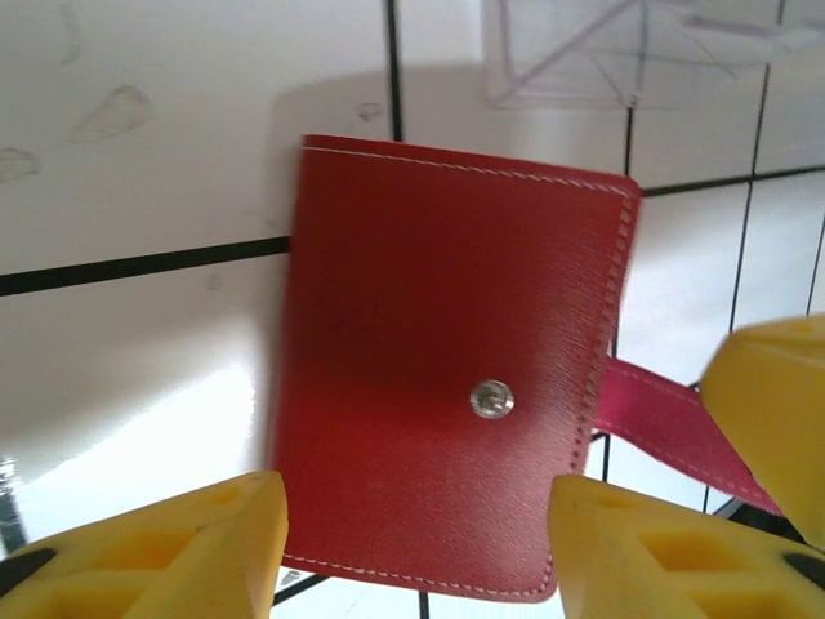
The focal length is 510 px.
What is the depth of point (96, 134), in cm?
9.7
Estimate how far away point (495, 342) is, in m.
0.113
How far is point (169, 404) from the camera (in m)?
0.116
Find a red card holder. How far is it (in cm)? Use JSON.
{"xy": [451, 271], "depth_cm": 11.1}
